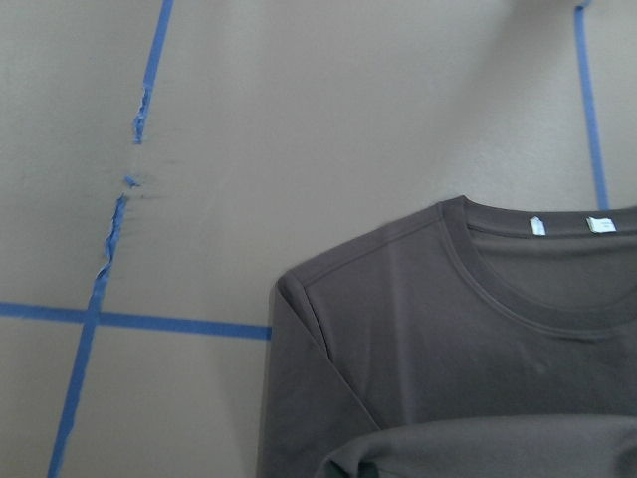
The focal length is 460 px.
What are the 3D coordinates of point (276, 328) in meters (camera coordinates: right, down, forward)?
(-0.032, 0.064, 0.346)

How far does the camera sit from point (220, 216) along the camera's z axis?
0.371 metres

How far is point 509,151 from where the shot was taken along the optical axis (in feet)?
1.325

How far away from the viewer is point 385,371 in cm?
34.0

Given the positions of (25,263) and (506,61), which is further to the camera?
(506,61)

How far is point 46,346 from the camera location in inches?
13.09

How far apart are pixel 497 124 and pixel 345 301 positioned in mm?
211

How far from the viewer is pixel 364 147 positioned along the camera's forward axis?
1.305ft

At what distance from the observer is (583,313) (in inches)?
14.22

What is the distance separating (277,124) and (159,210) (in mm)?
122

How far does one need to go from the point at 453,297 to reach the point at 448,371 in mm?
57

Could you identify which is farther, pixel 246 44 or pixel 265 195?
pixel 246 44

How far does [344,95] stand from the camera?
41.3 centimetres

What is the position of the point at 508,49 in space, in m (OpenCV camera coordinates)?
(0.179, -0.183, 0.438)

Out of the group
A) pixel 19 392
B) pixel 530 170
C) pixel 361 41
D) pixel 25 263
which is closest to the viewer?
pixel 19 392

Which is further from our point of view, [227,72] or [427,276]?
[227,72]

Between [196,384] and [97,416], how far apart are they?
70mm

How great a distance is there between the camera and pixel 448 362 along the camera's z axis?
344 mm

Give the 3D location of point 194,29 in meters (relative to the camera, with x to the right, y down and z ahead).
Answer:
(-0.114, -0.195, 0.425)

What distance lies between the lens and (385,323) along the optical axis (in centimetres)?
35.1

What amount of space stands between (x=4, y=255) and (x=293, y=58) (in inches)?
11.35

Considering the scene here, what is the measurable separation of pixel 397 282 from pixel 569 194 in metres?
0.172

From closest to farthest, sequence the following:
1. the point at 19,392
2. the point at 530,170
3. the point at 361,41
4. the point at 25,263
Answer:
the point at 19,392, the point at 25,263, the point at 530,170, the point at 361,41
